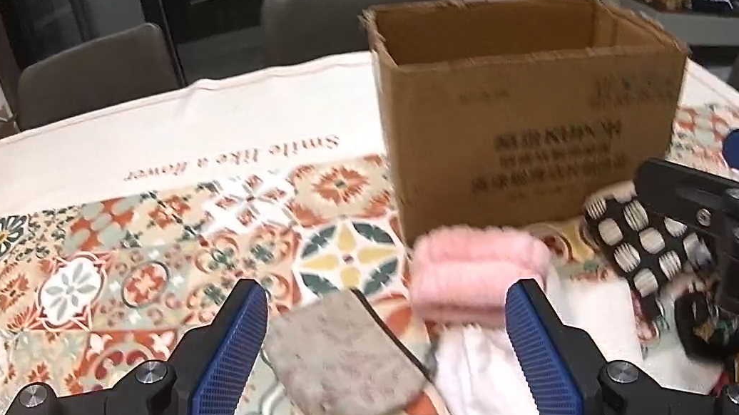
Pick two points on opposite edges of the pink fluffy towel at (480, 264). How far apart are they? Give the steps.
Actual span ≈ 6.1 cm
Edges: (476, 323), (483, 230)
Span in the image = √((483 − 476)² + (323 − 230)²) = 93 px
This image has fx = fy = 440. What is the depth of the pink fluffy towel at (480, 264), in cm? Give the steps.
Depth = focal length × actual span ÷ span in the image = 440 × 6.1 ÷ 93 = 28.9 cm
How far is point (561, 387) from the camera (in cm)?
7.6
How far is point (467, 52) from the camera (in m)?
0.399
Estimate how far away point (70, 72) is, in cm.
67.0
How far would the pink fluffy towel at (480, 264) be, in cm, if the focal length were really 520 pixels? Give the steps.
Depth = focal length × actual span ÷ span in the image = 520 × 6.1 ÷ 93 = 34.1 cm
